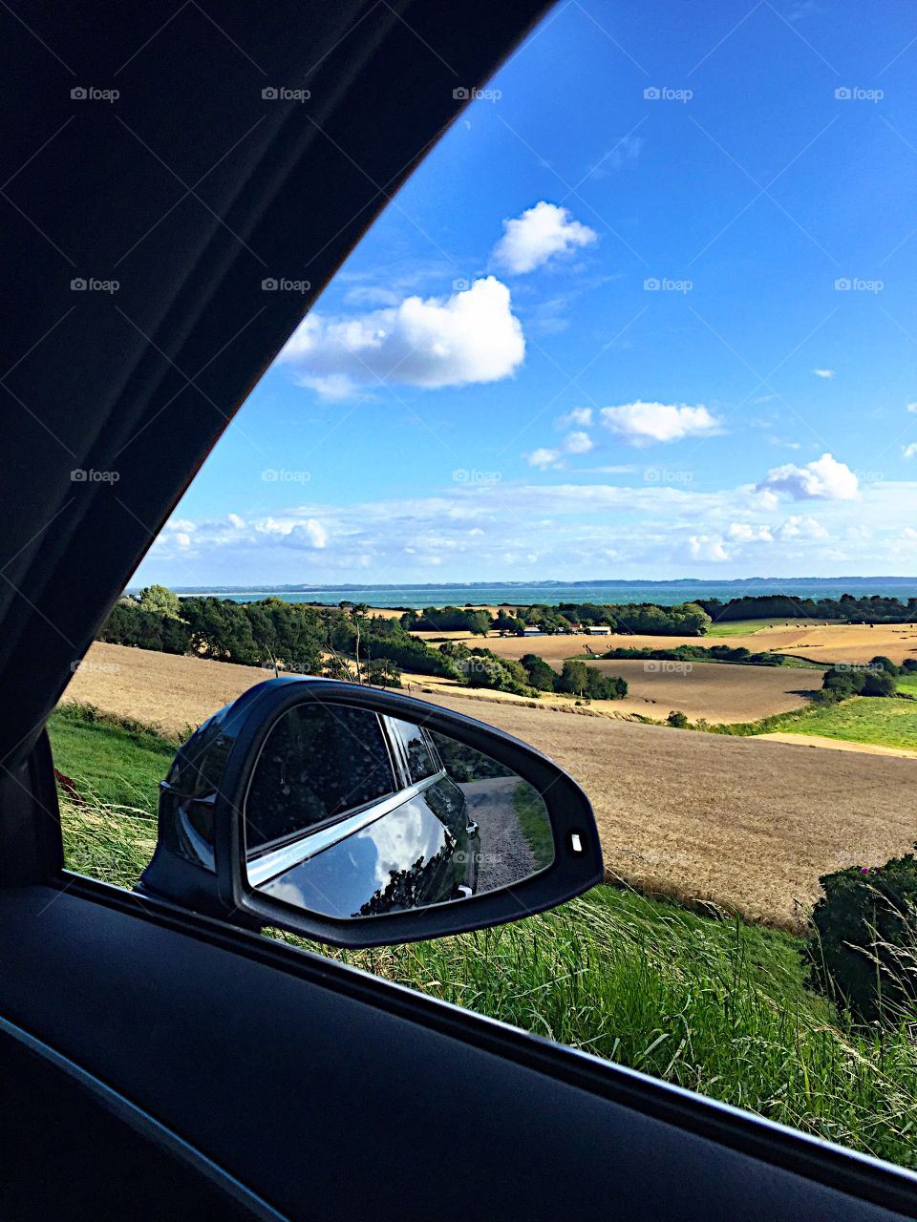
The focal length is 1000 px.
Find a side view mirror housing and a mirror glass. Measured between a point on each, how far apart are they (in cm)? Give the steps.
Side view mirror housing: pixel (366, 819), depth: about 54.8 cm
Mirror glass: pixel (384, 816), depth: about 54.9 cm
Difference in the image plane: about 1.0 cm
Depth difference = 54.9 - 54.8 = 0.1 cm
Total distance = sqrt(difference in the image plane^2 + depth difference^2) = sqrt(1.0^2 + 0.1^2) = 1.0 cm
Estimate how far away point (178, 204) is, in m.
0.400
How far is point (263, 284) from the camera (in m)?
0.420
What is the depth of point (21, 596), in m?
0.441
